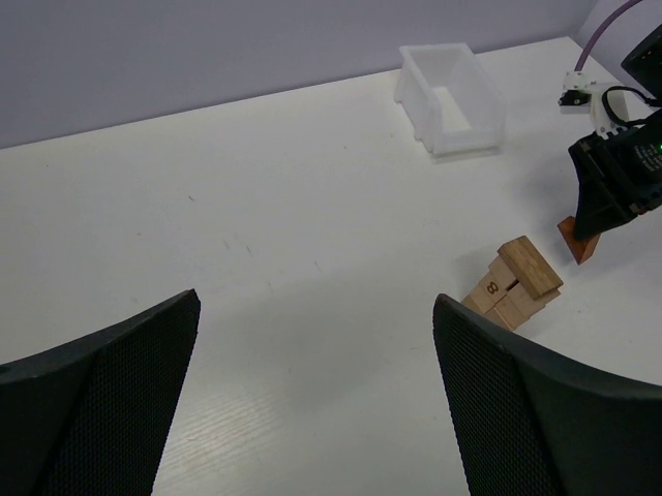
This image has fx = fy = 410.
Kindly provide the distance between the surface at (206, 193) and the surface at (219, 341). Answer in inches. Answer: 8.2 inches
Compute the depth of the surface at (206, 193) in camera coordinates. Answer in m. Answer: 0.547 metres
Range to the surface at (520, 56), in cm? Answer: 79.2 centimetres
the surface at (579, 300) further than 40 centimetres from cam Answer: yes
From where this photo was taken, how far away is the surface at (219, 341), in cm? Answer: 45.1 centimetres
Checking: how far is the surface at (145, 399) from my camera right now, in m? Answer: 0.109 metres
